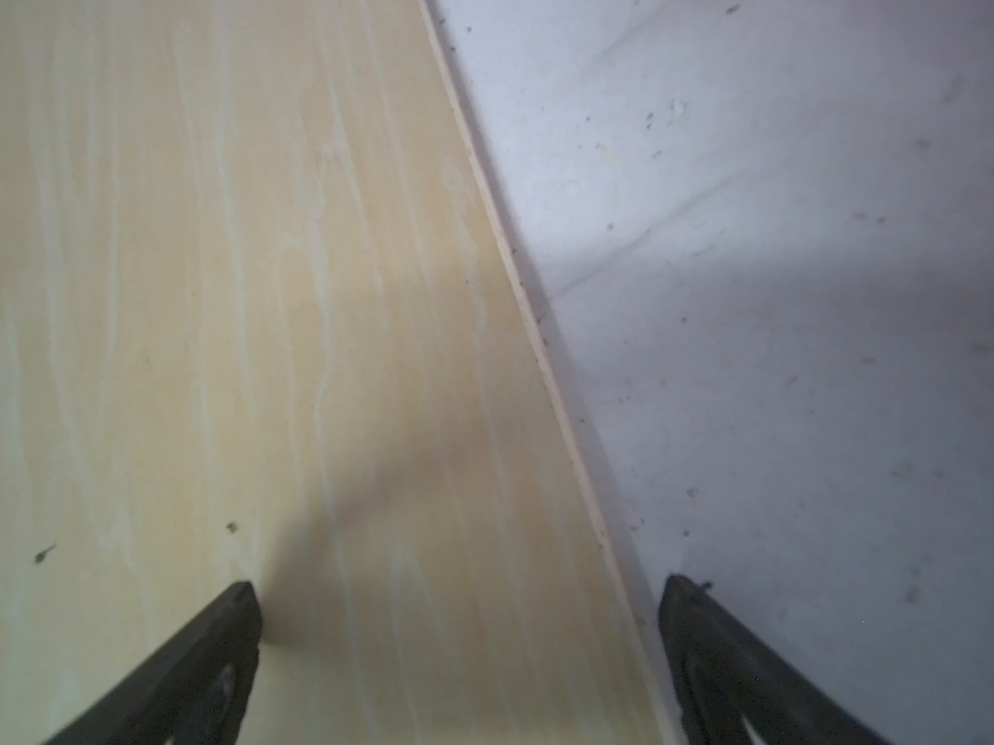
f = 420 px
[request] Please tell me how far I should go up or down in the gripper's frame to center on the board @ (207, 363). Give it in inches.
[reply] up by 1.5 inches
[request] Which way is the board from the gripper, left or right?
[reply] left
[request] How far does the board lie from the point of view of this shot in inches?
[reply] about 4.4 inches
